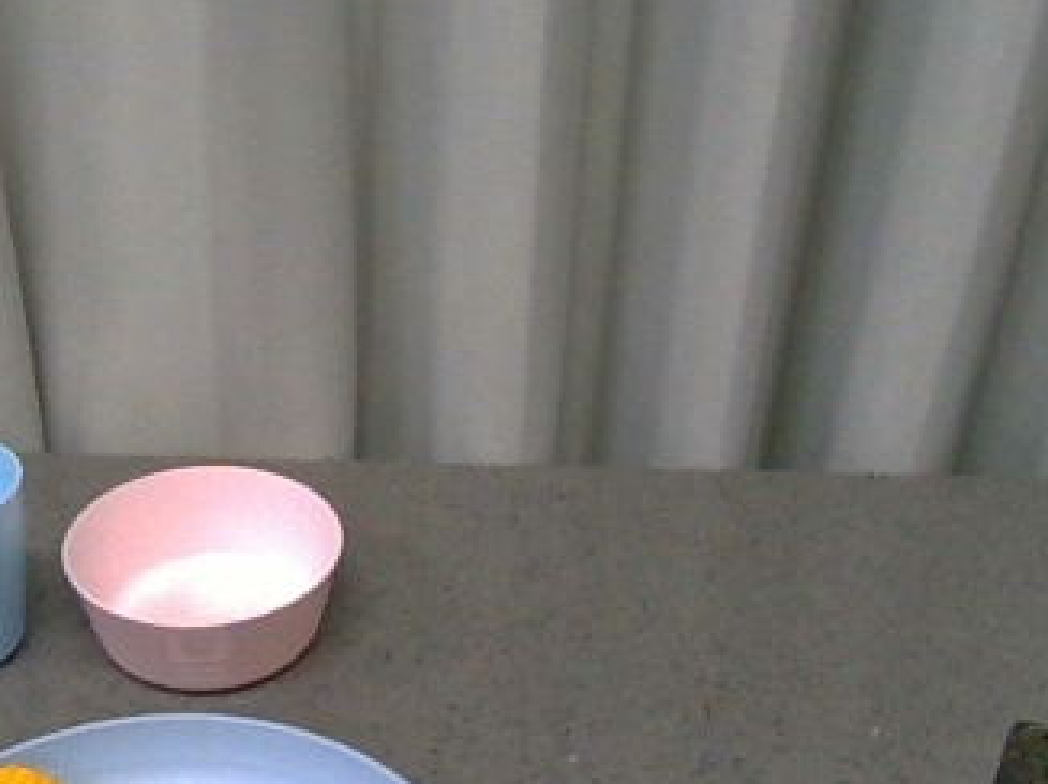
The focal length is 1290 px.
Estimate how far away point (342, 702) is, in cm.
52.4
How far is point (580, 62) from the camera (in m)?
0.60
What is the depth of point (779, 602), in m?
0.58
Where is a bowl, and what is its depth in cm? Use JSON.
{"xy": [200, 563], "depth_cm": 59.5}
